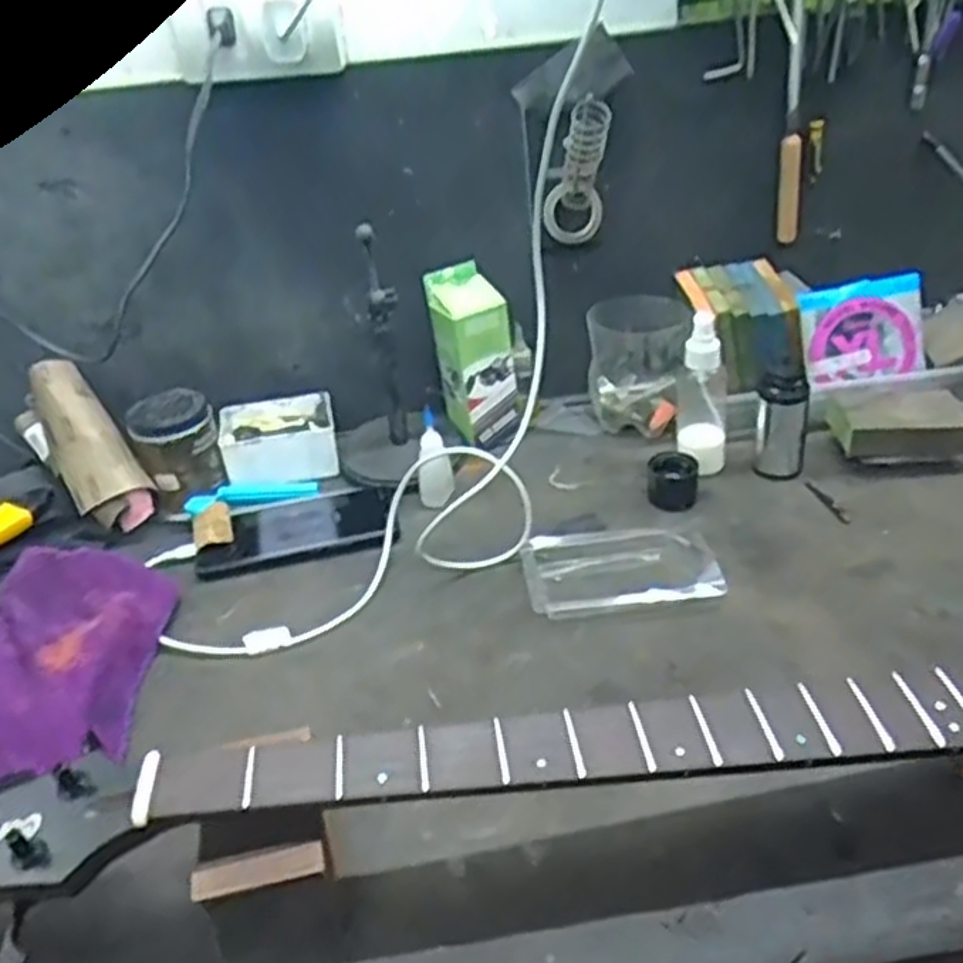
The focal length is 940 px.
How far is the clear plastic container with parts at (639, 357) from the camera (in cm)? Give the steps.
Edge pixels: (644, 294), (644, 436)
Actual span: about 13.0 cm
Span in the image = 436 - 294 = 142 px
Distance from the camera = focal length * actual span / span in the image = 940 * 13.0 / 142 = 86.1 cm
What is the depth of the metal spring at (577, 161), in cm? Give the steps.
Edge pixels: (588, 94), (573, 246)
Actual span: about 12.4 cm
Span in the image = sqrt((588 - 573)^2 + (246 - 94)^2) = 153 px
Distance from the camera = focal length * actual span / span in the image = 940 * 12.4 / 153 = 76.2 cm
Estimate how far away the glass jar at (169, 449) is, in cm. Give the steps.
Edge pixels: (155, 393), (204, 492)
Actual span: about 9.7 cm
Span in the image = sqrt((204 - 155)^2 + (492 - 393)^2) = 110 px
Distance from the camera = focal length * actual span / span in the image = 940 * 9.7 / 110 = 82.9 cm
